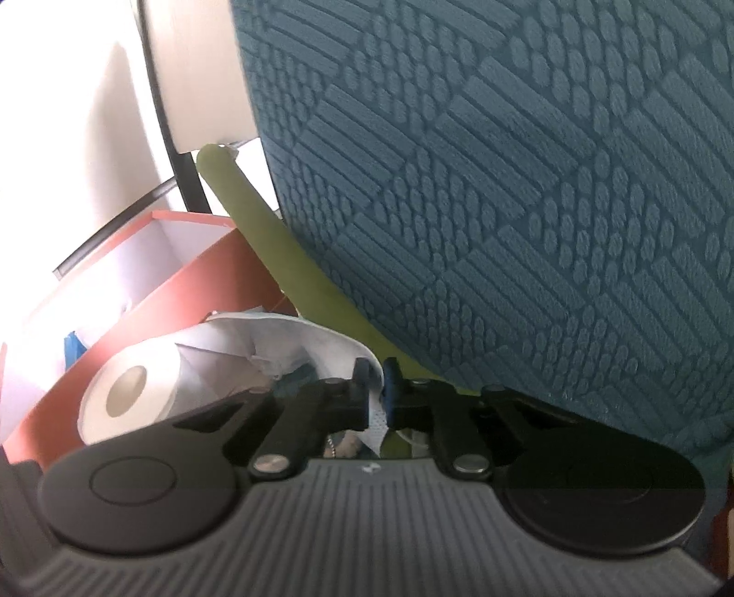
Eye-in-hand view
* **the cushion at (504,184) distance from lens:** 16 cm
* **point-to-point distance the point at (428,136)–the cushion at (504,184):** 5 cm
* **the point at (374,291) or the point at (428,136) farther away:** the point at (374,291)
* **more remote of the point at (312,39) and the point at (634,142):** the point at (312,39)
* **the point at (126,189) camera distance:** 51 cm
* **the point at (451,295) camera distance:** 22 cm
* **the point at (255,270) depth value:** 29 cm
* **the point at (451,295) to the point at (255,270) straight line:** 17 cm
